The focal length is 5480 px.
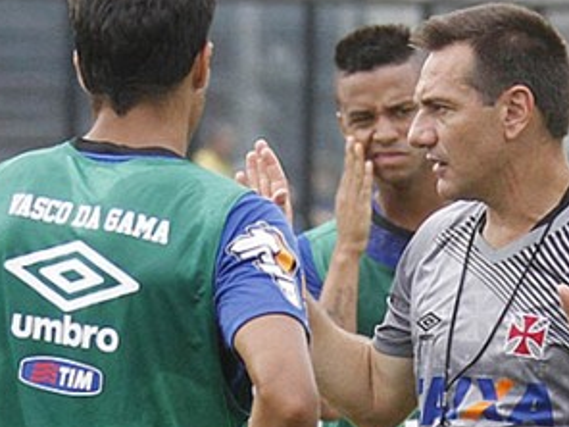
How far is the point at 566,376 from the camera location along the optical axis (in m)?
11.4

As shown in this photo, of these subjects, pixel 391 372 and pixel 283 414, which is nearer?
pixel 283 414

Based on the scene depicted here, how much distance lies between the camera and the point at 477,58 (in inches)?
464

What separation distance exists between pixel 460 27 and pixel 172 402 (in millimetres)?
2248

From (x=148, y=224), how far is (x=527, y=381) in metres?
1.81

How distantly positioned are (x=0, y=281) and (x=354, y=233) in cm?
406

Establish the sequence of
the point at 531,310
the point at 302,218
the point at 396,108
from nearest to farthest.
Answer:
the point at 531,310 → the point at 396,108 → the point at 302,218

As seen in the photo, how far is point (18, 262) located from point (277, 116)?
36691 mm

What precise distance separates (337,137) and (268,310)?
36634mm

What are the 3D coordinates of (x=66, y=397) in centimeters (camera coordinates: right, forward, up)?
(-39, 992, -33)

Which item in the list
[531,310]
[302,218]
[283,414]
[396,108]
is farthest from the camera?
[302,218]

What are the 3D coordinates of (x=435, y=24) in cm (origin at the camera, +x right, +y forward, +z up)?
(33, 1207, 42)

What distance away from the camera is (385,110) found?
1523cm

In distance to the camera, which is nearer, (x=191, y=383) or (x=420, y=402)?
(x=191, y=383)

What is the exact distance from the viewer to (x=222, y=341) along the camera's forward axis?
32.4ft

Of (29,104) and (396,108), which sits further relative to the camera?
(29,104)

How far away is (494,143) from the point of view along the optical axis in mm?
11689

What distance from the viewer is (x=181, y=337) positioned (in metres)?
9.83

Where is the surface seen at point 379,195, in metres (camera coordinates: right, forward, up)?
(0.26, 15.27, 0.05)

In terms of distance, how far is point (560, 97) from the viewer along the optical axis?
11.8 meters

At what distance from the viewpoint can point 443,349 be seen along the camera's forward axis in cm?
1171

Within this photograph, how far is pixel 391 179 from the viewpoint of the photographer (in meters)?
15.0

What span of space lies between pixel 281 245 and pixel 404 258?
2.50 meters
